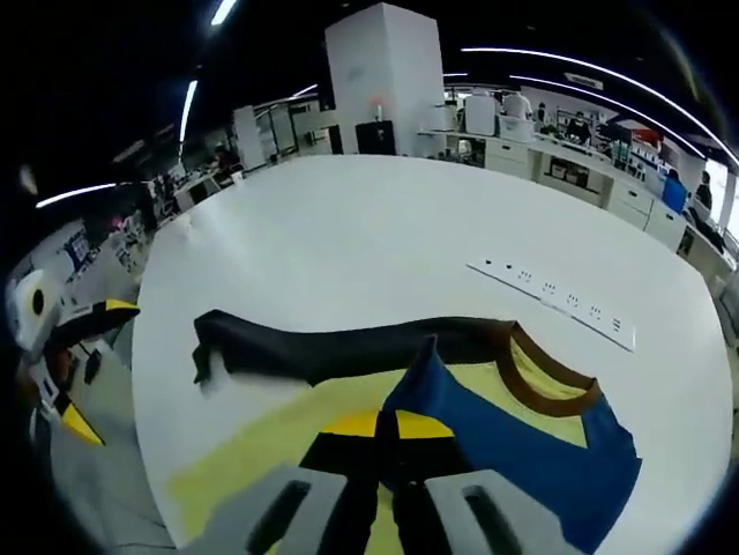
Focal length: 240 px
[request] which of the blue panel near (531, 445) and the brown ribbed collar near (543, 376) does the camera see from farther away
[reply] brown ribbed collar
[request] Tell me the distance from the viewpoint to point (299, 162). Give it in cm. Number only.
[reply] 127.4
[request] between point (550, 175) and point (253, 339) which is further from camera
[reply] point (550, 175)
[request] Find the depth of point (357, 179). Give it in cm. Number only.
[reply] 75.7
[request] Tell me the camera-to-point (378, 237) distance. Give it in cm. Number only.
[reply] 44.3
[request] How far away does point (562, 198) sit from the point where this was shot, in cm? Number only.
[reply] 56.4
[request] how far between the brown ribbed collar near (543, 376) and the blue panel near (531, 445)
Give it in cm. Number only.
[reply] 7.7
